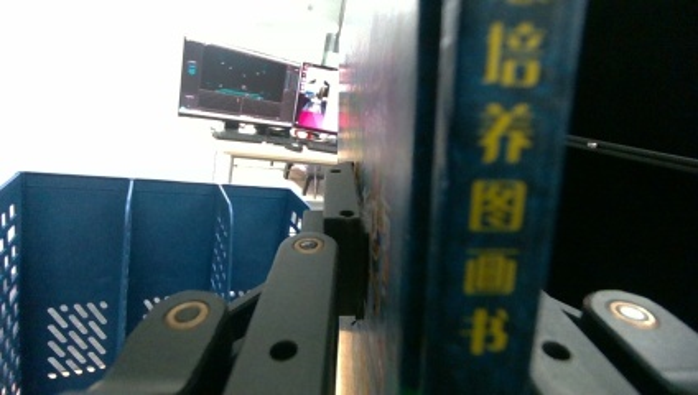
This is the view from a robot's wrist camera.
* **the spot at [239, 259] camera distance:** 0.43 meters
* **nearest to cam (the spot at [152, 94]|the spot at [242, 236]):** the spot at [242, 236]
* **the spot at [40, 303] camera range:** 0.34 meters
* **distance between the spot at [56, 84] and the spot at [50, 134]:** 0.31 meters
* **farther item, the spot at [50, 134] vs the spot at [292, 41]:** the spot at [292, 41]
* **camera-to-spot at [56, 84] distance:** 2.21 meters
